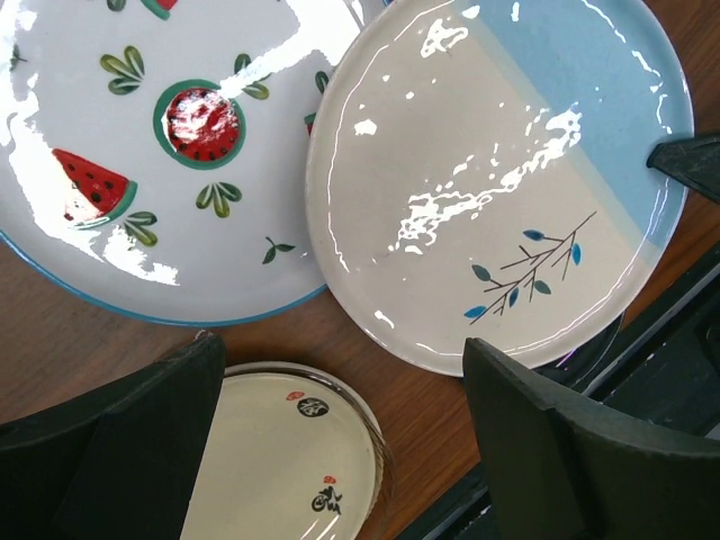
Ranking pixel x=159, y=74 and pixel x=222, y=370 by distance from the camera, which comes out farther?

That would be pixel x=159, y=74.

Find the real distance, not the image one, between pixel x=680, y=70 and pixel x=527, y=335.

Around 16.1 centimeters.

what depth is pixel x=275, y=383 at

The depth is 23.3 centimeters.

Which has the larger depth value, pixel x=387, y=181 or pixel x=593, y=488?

Probably pixel x=387, y=181.

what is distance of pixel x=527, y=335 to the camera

26.7 centimeters or so.

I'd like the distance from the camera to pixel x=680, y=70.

Roughly 22.1 centimeters.

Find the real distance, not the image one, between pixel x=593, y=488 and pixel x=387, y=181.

About 17.5 centimeters apart.

